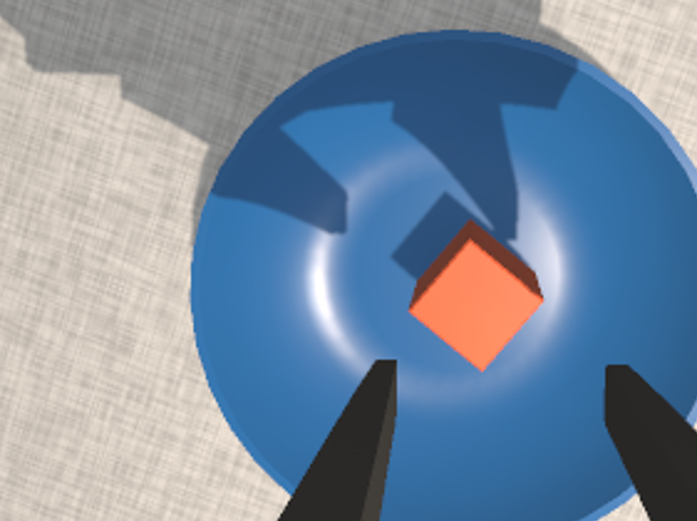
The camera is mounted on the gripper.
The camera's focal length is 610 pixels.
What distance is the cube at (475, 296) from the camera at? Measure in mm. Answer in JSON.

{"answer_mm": 185}

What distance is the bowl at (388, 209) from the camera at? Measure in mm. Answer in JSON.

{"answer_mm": 213}

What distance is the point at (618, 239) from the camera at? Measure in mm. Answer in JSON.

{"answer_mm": 194}

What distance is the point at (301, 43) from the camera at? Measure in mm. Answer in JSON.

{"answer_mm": 207}

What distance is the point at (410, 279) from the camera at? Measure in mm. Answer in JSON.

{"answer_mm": 219}

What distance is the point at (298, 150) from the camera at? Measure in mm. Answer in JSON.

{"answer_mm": 199}

